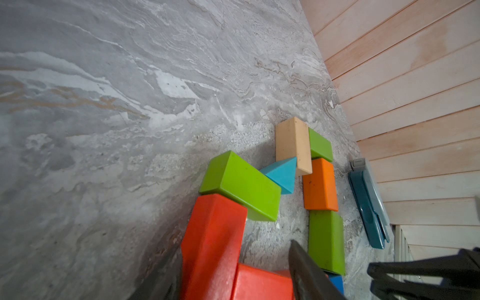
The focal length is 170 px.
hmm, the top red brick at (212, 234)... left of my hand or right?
left
